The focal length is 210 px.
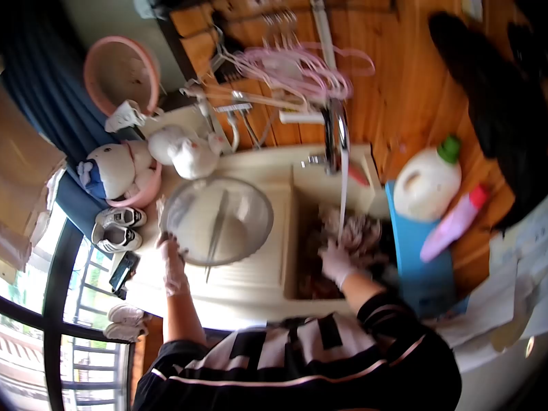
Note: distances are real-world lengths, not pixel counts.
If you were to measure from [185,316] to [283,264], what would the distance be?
301 mm

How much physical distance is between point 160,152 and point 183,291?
53.2cm

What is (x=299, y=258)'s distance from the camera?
29.38 inches

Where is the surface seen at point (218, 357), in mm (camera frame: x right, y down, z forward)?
(-68, 197, 213)

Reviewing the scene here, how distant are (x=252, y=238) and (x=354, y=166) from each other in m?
0.471

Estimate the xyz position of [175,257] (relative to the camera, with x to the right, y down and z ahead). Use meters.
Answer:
(-0.230, 0.125, 0.446)

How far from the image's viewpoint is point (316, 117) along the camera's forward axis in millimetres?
549

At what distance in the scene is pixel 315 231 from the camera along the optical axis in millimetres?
770

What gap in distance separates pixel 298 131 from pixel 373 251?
500 millimetres

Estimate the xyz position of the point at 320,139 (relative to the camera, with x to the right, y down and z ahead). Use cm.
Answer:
(17.4, -24.3, 74.2)

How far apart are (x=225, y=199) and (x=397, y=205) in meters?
0.569

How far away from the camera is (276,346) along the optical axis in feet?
0.743

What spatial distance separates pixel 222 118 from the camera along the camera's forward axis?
2.355ft

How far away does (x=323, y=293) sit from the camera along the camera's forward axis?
61.8 centimetres

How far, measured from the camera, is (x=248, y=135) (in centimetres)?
73.8

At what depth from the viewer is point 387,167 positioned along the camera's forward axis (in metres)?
0.576

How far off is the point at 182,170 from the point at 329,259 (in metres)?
0.575

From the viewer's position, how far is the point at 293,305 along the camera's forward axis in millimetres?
489
